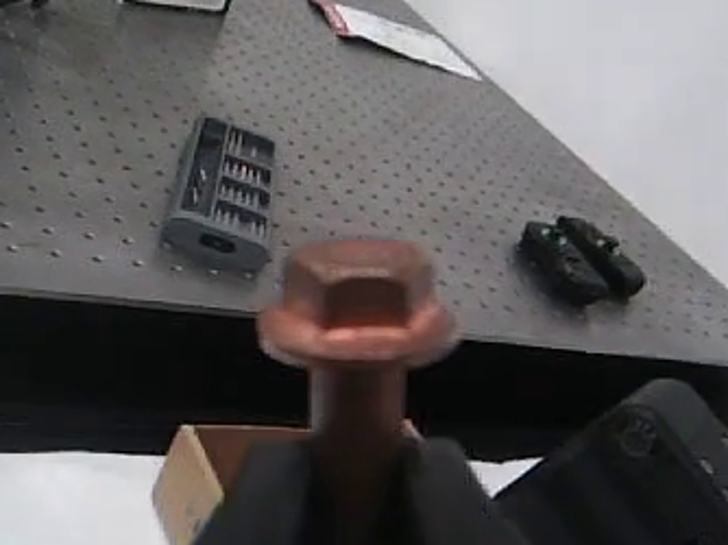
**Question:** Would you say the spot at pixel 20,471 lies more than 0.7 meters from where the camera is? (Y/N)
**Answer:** N

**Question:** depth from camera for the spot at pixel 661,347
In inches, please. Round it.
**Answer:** Estimated at 33 inches.

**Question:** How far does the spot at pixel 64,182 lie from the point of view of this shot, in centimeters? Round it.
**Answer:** About 67 centimeters from the camera.

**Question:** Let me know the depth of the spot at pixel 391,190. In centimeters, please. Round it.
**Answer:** The spot at pixel 391,190 sits about 88 centimeters away.

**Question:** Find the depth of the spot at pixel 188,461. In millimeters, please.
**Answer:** That's 521 millimeters.

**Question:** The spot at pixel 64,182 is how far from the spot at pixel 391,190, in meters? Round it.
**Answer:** Estimated: 0.30 meters.

